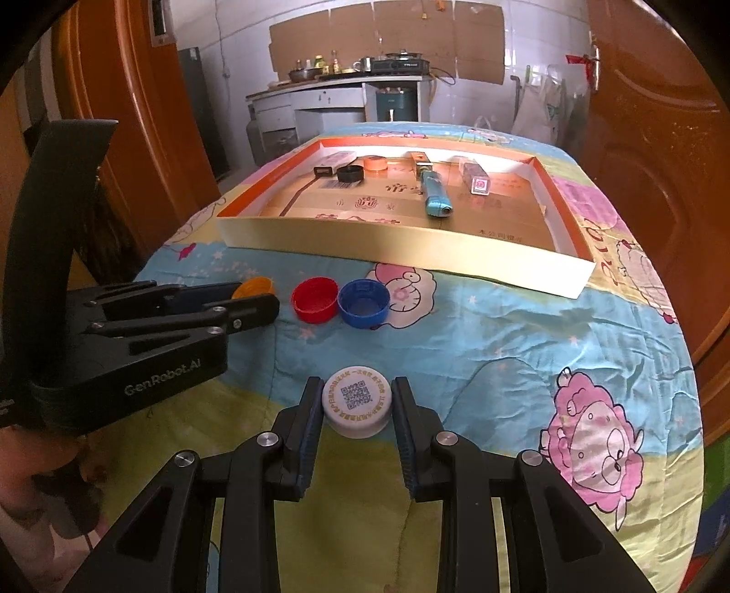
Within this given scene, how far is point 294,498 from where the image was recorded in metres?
0.065

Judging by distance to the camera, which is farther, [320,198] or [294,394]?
[320,198]

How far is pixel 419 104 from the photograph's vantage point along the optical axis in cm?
124.6

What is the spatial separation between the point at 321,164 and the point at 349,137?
0.076 metres

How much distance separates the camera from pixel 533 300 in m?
0.159

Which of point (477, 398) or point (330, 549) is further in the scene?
point (477, 398)

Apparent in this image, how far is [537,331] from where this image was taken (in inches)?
5.65

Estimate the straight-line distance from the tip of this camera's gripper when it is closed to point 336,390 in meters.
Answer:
0.019

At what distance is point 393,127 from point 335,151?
24.9 cm

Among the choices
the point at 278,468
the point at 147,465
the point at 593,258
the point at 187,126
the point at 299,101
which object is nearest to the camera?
the point at 278,468

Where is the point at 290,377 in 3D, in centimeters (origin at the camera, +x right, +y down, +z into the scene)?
(-3.7, 3.5, 14.6)

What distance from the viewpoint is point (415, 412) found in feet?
0.305

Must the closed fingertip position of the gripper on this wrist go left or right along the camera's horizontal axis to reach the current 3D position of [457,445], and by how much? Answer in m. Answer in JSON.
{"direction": "right", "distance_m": 0.028}

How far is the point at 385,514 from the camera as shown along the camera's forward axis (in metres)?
0.096

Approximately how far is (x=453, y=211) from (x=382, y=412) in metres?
0.194

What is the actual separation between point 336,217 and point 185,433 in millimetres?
206

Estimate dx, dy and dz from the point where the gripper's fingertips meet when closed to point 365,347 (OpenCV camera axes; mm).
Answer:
(2, -18, 24)

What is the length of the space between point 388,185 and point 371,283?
151 millimetres

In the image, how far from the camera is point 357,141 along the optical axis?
13.27 inches

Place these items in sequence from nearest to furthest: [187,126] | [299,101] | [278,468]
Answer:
[278,468]
[187,126]
[299,101]

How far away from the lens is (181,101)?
218 mm

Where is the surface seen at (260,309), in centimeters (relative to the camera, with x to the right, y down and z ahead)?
(-5.7, -0.2, 15.5)

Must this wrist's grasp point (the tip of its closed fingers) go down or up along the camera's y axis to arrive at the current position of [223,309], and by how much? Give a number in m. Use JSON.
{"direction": "up", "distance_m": 0.038}

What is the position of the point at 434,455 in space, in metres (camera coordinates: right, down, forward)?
(0.022, 0.042, 0.074)

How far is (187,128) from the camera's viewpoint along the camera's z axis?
0.246 m

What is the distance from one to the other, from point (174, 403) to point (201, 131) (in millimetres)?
2872

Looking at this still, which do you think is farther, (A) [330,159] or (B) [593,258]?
(A) [330,159]
